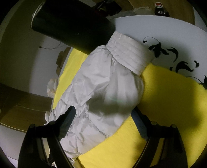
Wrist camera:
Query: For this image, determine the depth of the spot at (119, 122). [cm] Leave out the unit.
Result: 10.5
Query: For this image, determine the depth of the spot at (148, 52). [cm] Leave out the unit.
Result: 10.5
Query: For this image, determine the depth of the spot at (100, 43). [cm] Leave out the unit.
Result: 19.6
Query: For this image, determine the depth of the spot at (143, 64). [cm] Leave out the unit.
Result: 11.0
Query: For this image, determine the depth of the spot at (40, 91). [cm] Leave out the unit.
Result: 142.3
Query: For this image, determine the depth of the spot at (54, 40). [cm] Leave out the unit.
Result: 115.3
